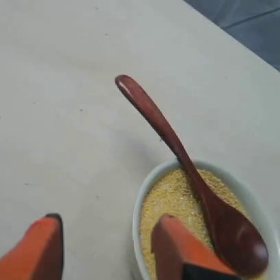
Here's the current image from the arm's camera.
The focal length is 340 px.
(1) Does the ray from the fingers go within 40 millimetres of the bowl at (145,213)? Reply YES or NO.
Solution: NO
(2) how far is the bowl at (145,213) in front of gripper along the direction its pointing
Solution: 0.093 metres
